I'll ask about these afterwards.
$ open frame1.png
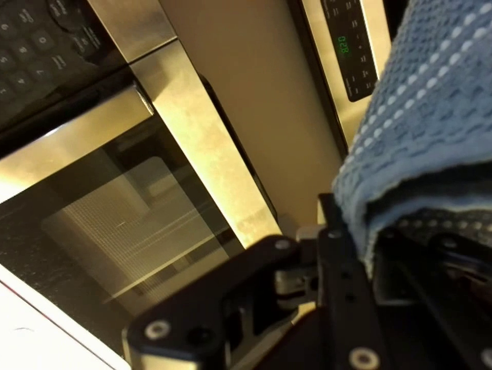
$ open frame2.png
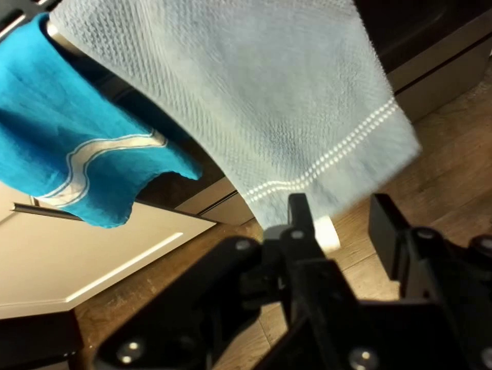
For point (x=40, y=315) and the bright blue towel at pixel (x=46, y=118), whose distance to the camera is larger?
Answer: point (x=40, y=315)
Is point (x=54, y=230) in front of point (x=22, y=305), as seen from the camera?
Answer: yes
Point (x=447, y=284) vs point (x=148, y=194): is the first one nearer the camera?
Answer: yes
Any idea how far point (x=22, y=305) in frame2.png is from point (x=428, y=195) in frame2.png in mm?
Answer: 1038 millimeters
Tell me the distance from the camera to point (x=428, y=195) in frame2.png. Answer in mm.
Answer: 970 millimeters
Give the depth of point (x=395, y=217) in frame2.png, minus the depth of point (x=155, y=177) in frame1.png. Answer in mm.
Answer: -322 millimeters
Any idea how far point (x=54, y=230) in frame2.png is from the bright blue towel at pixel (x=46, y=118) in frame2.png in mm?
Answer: 364 millimeters
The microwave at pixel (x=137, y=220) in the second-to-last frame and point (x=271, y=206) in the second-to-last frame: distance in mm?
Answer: 184 millimeters
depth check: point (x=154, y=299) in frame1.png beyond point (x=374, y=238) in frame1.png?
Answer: yes
